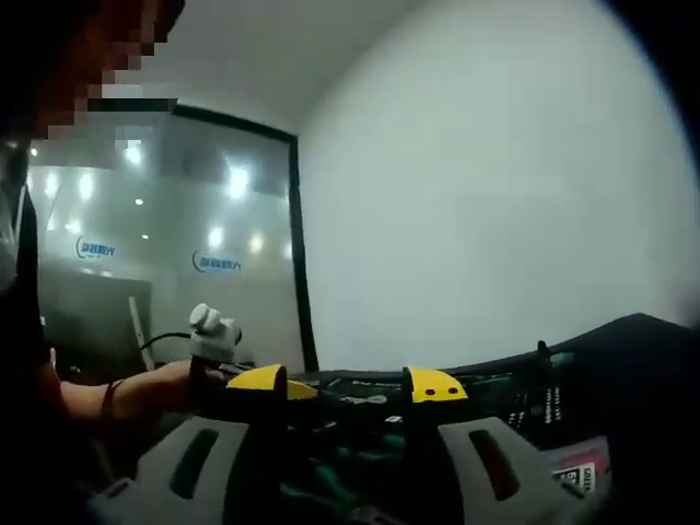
> How far back from the lens is the surface at x=241, y=284? Roughly is fine.
About 999 millimeters
> Measure how far the surface at x=300, y=306 and the surface at x=241, y=284 are from each other. Roughly is fine.
About 321 millimeters
> Is the surface at x=350, y=384 farther from the camera than the surface at x=300, y=306, or is it the other way around?
The surface at x=300, y=306
